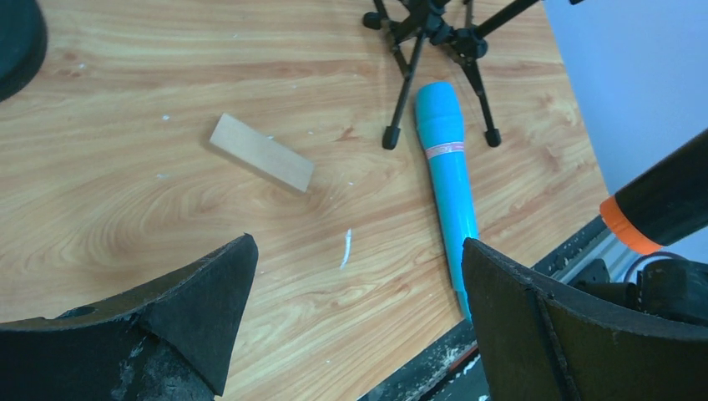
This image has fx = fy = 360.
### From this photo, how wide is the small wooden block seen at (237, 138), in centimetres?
2.4 centimetres

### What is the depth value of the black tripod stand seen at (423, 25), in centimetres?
31.5 centimetres

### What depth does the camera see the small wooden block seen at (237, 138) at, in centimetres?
24.8 centimetres

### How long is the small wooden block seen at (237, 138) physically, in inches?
2.9 inches

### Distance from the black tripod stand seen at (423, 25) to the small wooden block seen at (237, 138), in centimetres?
19.1 centimetres

